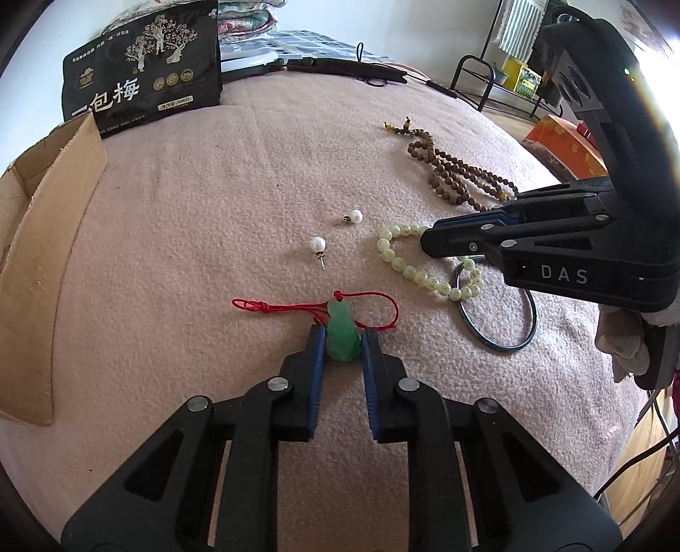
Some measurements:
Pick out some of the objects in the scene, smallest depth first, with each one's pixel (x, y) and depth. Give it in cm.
- dark bangle bracelet: [460, 305], 13.9 cm
- pearl earring: [317, 244], 14.2 cm
- pearl earring: [355, 216], 15.9 cm
- brown bead necklace: [450, 173], 20.5 cm

